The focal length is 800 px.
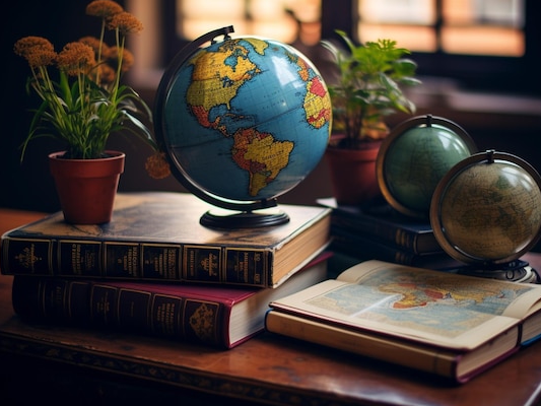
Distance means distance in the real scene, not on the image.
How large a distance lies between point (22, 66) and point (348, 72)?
2.44 metres

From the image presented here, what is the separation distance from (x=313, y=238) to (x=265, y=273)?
0.22m

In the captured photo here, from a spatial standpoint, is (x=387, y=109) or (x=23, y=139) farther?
(x=23, y=139)

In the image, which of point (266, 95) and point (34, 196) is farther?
point (34, 196)

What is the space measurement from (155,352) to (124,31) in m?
0.57

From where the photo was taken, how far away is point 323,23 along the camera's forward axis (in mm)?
3123

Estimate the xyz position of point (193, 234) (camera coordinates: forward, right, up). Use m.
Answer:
(1.37, -0.13, -0.05)

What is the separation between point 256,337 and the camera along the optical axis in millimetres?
1280

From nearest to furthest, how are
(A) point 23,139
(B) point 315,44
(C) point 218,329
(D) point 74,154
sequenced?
(C) point 218,329
(D) point 74,154
(B) point 315,44
(A) point 23,139

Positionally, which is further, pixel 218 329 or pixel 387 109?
pixel 387 109

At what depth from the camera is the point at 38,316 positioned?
1368 mm

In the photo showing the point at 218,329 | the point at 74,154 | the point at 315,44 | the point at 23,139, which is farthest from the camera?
the point at 23,139

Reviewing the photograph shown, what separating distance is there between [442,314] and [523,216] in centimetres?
23

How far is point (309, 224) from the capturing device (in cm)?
144

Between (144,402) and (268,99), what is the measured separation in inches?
20.3

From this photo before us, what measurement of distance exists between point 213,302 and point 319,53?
1.87 meters

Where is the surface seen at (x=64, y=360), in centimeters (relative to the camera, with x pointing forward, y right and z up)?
(126, -32, -25)

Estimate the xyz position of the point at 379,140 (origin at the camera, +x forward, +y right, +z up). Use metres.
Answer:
(1.69, 0.23, 0.13)

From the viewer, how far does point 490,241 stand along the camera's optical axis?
1290 mm

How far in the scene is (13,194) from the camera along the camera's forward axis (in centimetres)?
384

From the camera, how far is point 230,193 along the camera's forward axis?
4.57 ft

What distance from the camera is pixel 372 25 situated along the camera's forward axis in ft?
10.0

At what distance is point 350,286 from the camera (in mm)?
1326
